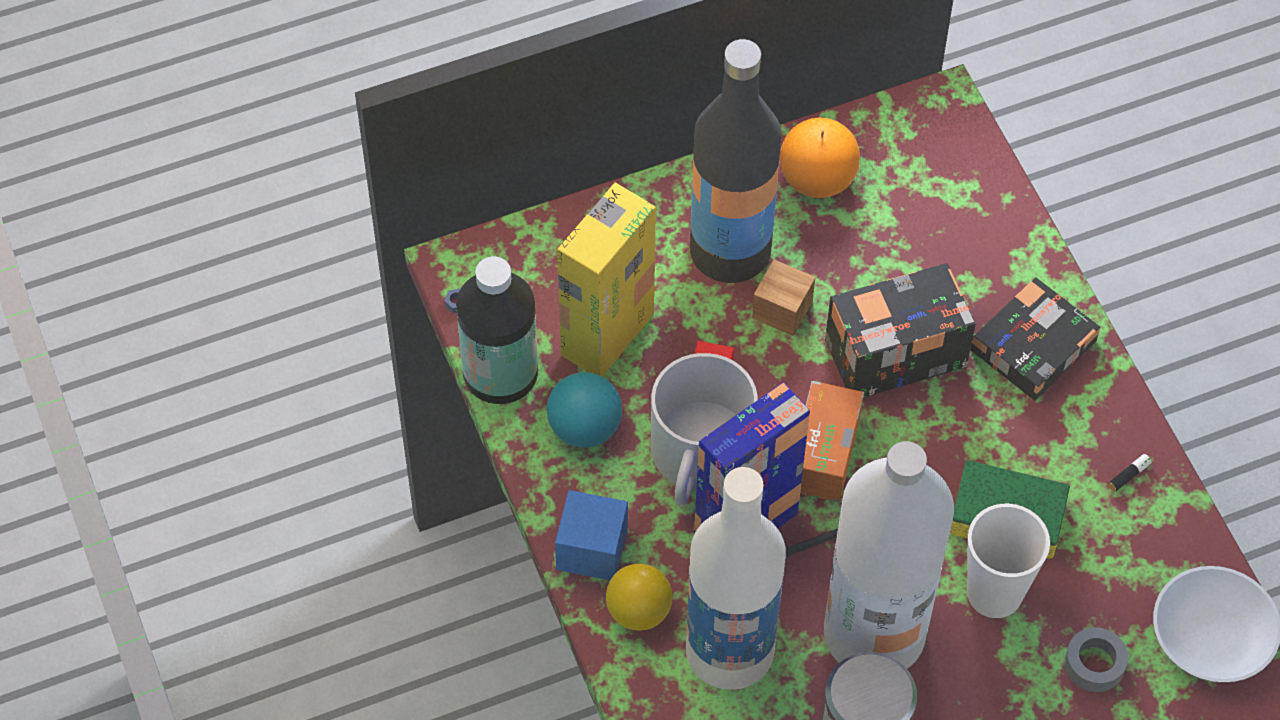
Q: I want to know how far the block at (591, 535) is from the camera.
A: 2.39 meters
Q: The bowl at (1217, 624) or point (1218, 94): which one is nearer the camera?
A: the bowl at (1217, 624)
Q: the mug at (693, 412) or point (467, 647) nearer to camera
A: the mug at (693, 412)
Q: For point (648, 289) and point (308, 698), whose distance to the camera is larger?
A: point (308, 698)
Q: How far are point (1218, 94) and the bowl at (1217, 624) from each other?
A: 1.27 meters
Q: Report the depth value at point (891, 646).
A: 2.32 meters
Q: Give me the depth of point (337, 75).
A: 3.52 meters
